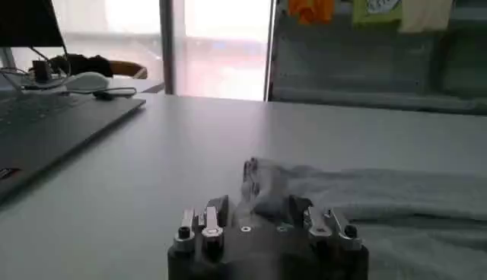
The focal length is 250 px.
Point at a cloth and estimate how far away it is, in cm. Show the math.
Position in the image: (424, 13)
Edge pixels: (402, 16), (449, 16)
Size in pixels = 449 - 402 = 47 px
Physical size ≈ 18.6 cm
Depth = focal length × physical size / size in pixels = 250 × 18.6 / 47 = 98.9 cm
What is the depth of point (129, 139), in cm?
36.0
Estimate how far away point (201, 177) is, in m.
0.272
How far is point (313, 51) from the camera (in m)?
1.419
